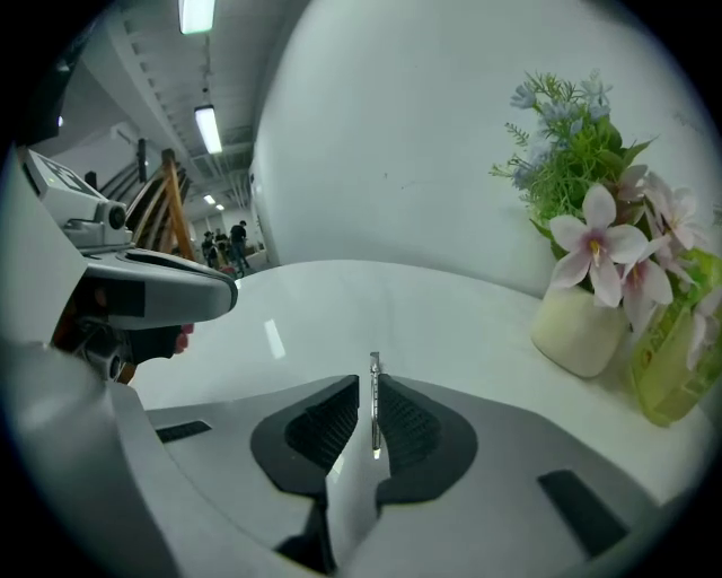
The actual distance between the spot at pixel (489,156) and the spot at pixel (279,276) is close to 56.9cm.
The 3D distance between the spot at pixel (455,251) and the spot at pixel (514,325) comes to 19.4cm.
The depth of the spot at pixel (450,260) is 33.9cm.
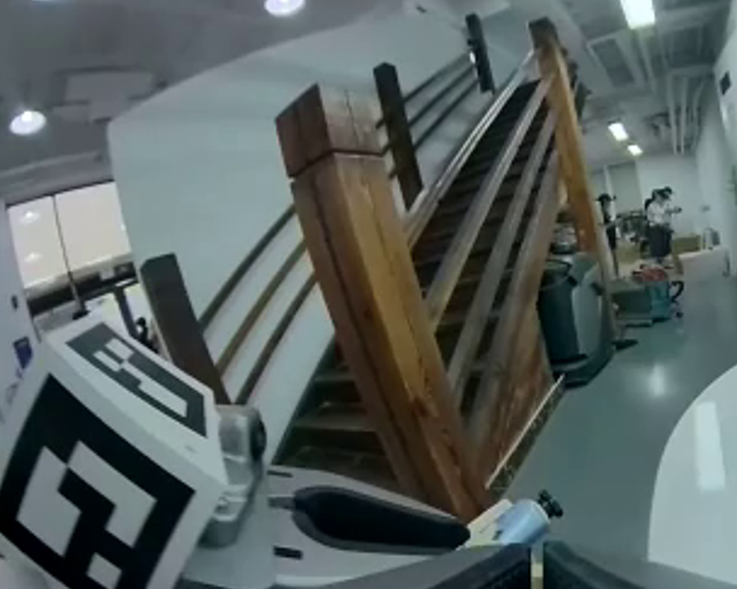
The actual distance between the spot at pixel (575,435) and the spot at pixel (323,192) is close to 144.8cm.
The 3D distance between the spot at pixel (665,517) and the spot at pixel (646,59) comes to 450.3cm.
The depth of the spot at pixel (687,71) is 270.9cm.
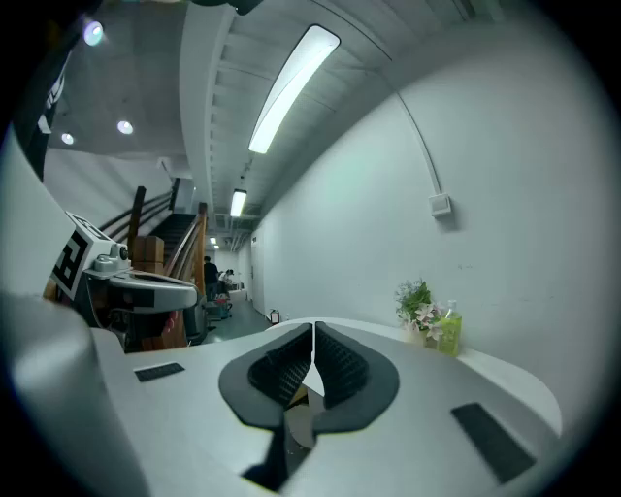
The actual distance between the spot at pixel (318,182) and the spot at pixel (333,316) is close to 125.3cm.
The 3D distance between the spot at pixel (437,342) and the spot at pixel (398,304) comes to 29.6cm.
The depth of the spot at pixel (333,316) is 115.6cm.
